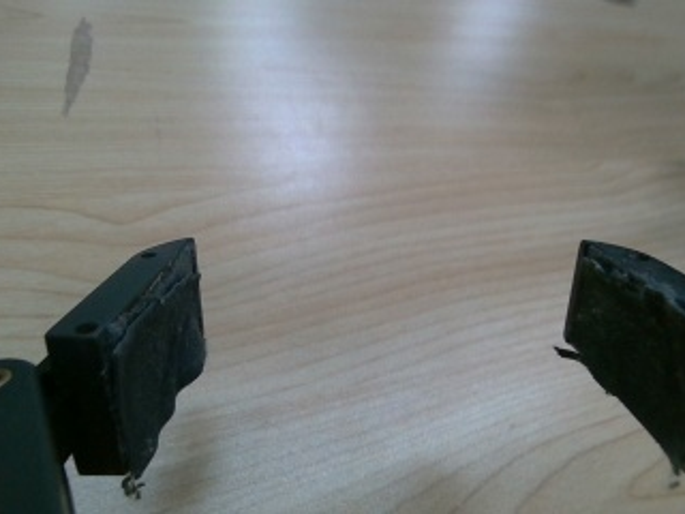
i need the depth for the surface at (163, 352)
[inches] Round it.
It's roughly 3 in from the lens.

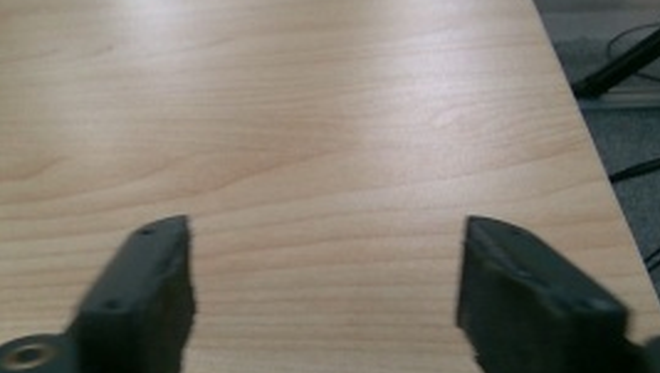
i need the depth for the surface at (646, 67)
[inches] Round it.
It's roughly 61 in from the lens.

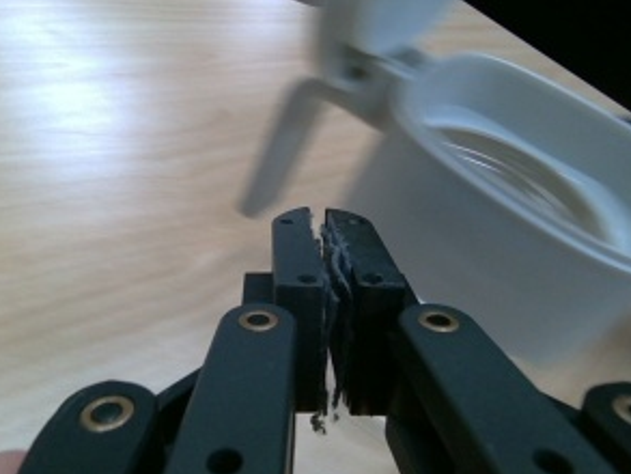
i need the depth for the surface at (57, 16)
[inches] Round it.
It's roughly 11 in from the lens.

